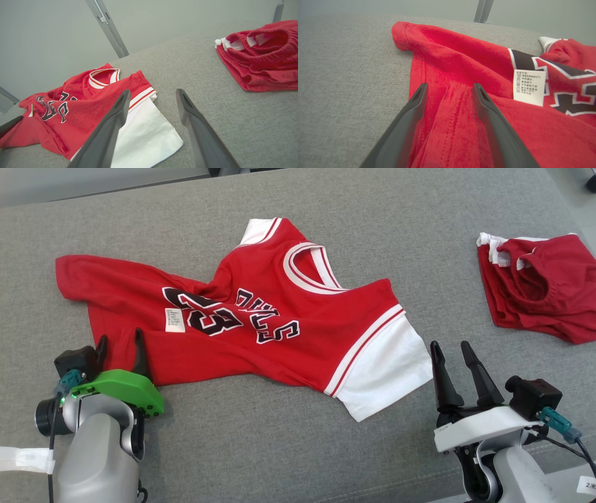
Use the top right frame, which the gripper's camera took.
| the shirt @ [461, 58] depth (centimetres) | 12.8 |
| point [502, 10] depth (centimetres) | 52.9 |
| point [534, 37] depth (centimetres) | 23.8 |
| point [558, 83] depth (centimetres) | 10.8 |
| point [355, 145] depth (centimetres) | 8.6 |
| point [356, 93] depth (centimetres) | 11.2 |
